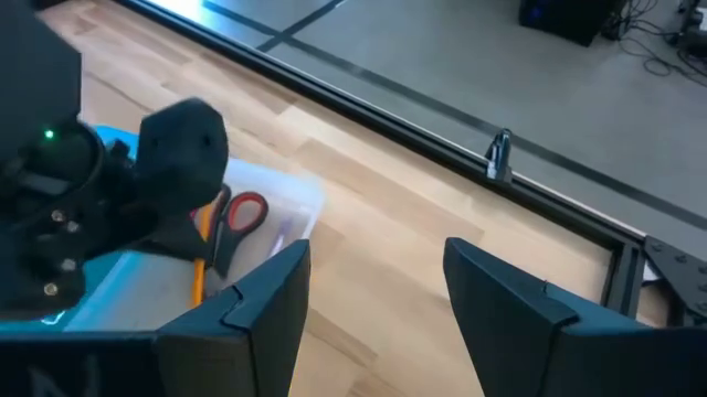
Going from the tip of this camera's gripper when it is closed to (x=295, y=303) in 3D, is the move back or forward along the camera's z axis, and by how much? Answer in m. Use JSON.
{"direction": "back", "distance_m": 0.024}

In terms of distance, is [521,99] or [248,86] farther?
[521,99]

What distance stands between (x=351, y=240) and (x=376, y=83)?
179.8 centimetres

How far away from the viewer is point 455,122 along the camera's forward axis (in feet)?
6.081

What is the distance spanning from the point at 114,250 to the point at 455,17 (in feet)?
9.017

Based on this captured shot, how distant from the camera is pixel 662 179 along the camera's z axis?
5.617 feet

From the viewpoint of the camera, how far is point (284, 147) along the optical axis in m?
0.417

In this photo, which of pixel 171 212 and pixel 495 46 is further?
pixel 495 46

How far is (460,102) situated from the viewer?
6.417 feet

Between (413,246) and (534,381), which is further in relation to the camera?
(413,246)

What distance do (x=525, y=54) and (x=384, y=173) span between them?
2.333 m

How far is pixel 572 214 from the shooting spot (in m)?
0.364

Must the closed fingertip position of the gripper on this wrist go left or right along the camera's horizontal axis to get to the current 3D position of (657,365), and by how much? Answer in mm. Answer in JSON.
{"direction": "right", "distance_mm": 26}

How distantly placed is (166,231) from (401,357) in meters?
0.202

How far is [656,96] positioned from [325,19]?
81.55 inches

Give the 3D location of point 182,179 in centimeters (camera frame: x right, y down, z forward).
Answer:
(-8.9, -1.0, 18.8)

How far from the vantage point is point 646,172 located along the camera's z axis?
1.732 meters

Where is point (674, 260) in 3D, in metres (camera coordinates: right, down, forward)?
(0.301, 0.058, 0.331)

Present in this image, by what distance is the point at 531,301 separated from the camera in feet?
0.220

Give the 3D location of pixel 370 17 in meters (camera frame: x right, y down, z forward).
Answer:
(0.129, -1.224, 2.415)

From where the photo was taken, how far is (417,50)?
2.220 meters

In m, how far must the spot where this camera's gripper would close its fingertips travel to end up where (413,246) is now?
0.248

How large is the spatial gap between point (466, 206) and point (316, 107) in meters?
0.223

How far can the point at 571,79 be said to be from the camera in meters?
2.145

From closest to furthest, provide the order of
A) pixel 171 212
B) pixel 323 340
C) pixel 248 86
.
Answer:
pixel 171 212, pixel 323 340, pixel 248 86

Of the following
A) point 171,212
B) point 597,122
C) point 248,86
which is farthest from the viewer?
point 597,122

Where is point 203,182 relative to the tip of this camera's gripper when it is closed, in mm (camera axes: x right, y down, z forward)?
(-90, -27, 83)
